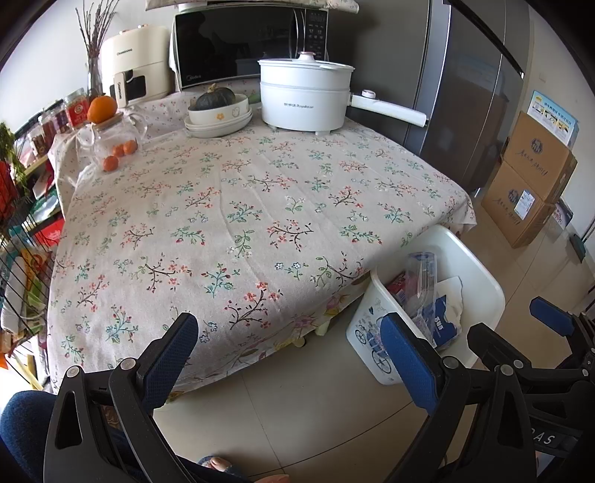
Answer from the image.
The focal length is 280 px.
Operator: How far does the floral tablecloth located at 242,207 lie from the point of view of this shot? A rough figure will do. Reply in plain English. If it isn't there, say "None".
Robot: 32 cm from the camera.
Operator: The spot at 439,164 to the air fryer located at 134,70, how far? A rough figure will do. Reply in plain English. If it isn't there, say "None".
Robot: Best guess: 100 cm.
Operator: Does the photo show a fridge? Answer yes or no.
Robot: yes
